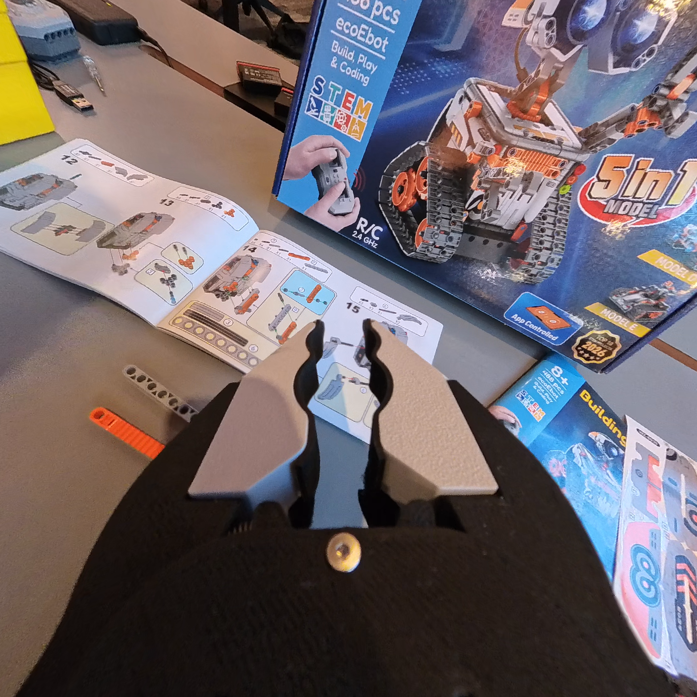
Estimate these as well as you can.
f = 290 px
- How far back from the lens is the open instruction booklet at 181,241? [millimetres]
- 217 mm
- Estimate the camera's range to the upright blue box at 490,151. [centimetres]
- 19.5 cm
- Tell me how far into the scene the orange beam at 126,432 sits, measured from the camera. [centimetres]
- 15.8 cm
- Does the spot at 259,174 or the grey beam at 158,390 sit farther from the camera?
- the spot at 259,174
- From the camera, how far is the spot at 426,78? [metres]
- 0.188 m
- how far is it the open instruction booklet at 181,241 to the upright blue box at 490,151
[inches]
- 8.9 in
